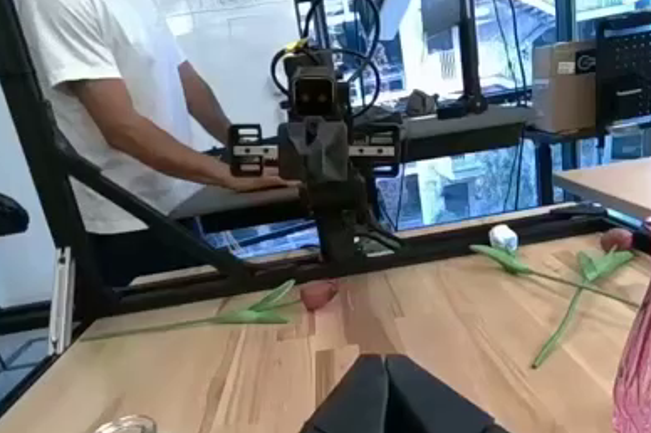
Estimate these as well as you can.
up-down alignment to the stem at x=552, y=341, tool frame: 16.7 cm down
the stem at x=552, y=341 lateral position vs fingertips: 18.6 cm to the right
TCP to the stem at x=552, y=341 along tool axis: 35.2 cm
